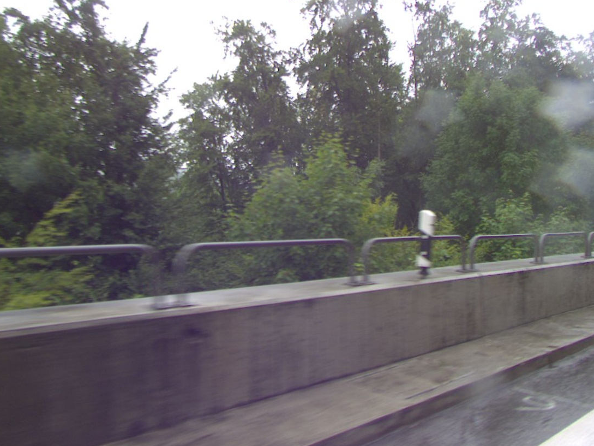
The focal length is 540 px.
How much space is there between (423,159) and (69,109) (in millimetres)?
22936

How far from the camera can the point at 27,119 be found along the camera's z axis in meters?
13.5

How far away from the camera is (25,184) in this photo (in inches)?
539

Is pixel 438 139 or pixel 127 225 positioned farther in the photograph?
pixel 438 139

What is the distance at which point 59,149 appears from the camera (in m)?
14.2

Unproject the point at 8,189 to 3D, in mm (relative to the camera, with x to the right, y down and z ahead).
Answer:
(-7811, -869, 14005)

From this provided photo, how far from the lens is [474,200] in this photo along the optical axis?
2391 centimetres

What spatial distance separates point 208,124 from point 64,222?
14981mm

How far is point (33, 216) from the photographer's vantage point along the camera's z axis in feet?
52.4

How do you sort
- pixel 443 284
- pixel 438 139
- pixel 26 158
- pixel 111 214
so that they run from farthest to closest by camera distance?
1. pixel 438 139
2. pixel 111 214
3. pixel 26 158
4. pixel 443 284

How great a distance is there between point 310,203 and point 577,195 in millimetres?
18162

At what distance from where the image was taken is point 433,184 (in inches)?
1071

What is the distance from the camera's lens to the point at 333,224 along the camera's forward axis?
16.2 meters

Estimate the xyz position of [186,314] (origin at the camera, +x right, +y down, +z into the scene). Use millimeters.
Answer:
(-3687, 2908, 17731)

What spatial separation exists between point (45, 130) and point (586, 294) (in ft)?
42.1

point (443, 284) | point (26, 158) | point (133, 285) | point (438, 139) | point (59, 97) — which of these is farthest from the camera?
point (438, 139)

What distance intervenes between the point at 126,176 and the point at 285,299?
670 cm

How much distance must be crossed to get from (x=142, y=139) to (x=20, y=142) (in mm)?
3642

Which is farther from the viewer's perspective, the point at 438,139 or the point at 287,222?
the point at 438,139

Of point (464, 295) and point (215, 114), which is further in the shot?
point (215, 114)

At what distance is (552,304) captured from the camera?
7.69 metres

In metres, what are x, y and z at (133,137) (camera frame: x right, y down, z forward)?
(-5.17, -2.61, 16.69)

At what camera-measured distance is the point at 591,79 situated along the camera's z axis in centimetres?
4701
